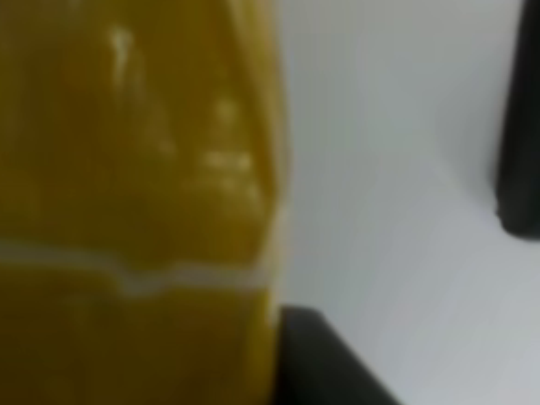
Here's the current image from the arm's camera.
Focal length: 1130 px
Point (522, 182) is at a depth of 26.9 cm.
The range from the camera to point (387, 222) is 28.2 cm.
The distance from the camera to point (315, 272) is 28.6 cm.
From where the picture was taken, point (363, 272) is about 28.5 cm away.
